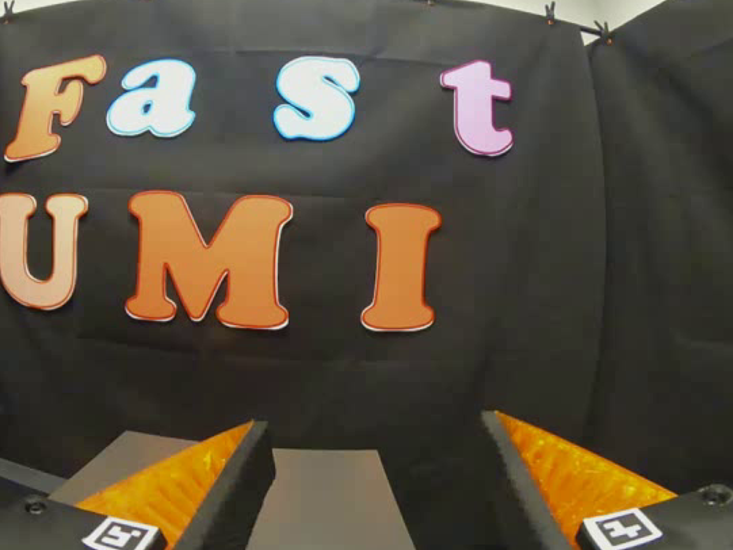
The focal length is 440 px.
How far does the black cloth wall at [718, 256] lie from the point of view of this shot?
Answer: About 82.2 centimetres.
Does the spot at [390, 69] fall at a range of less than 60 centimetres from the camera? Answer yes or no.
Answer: No.
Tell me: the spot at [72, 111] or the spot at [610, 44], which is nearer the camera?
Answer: The spot at [72, 111].
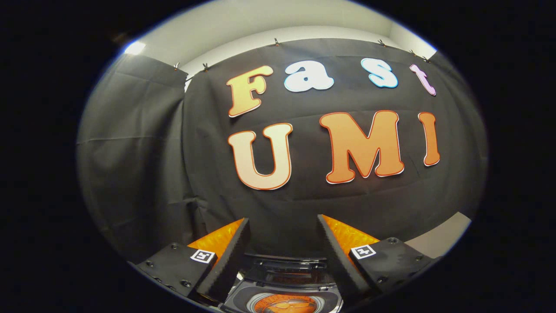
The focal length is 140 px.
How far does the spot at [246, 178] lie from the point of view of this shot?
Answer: About 67.0 centimetres.
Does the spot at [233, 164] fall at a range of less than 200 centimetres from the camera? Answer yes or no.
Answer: Yes.
